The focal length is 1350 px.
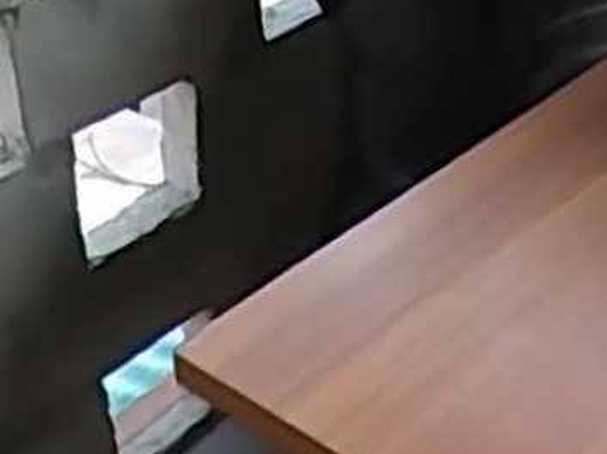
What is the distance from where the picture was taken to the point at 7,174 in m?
1.648

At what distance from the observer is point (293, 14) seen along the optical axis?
82.26 inches

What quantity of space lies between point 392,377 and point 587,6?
1399mm

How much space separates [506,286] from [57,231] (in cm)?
72.6

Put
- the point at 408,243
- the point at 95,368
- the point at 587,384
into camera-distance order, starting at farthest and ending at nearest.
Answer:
the point at 95,368 > the point at 408,243 > the point at 587,384

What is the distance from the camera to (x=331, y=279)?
1.230 m

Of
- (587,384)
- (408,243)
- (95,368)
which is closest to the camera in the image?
(587,384)

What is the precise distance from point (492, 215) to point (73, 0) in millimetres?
622

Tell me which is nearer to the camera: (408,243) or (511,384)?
(511,384)

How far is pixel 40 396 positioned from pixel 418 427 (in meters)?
0.901

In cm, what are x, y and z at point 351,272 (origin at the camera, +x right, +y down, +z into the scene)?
(4.4, 4.2, 123.7)

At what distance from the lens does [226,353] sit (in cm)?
112.7

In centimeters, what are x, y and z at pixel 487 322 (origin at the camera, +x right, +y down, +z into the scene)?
(16.1, 8.4, 116.9)

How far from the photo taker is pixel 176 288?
1958mm

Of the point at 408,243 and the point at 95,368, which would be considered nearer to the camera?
the point at 408,243

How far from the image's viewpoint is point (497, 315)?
1.176 metres

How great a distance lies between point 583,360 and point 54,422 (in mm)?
974

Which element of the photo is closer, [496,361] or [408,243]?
[496,361]

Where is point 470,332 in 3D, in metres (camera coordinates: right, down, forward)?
(0.145, 0.092, 1.162)

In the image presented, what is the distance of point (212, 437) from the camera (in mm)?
2125

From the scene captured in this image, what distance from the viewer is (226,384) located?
1078mm

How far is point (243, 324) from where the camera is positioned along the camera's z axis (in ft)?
3.807

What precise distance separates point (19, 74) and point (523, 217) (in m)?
0.715
